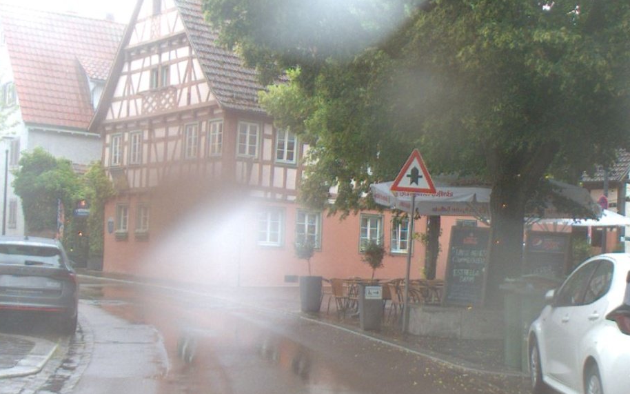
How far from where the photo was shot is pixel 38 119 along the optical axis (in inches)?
1936

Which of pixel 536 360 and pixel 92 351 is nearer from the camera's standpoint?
pixel 536 360

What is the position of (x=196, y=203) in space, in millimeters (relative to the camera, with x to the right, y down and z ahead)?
(-3975, 211, 37349)

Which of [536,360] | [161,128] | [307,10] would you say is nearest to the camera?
[536,360]

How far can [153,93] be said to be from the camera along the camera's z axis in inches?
1555

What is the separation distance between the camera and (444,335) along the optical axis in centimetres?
1874

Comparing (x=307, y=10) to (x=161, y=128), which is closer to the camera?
(x=307, y=10)

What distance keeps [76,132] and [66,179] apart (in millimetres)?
4422

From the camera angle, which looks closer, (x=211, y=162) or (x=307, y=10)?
(x=307, y=10)

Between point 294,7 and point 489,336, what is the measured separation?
19.5ft

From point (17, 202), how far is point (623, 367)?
4385 centimetres

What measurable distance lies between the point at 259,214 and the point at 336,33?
1658 cm

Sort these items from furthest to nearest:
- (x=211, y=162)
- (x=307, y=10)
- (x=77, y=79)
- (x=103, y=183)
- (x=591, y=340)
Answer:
(x=77, y=79) → (x=103, y=183) → (x=211, y=162) → (x=307, y=10) → (x=591, y=340)

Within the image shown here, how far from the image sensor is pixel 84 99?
5120 centimetres

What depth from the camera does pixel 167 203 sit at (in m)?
38.7

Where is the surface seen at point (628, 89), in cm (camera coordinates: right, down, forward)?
(361, -118, 1282)

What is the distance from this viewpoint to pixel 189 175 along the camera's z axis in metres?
37.5

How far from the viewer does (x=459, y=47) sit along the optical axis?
1480cm

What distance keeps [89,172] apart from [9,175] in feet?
31.1

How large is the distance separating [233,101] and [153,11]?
6031mm

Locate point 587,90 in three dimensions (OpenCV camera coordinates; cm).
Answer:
(360, -134, 1469)

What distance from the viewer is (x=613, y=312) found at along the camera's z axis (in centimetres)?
908

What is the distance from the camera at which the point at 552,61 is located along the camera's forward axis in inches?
559
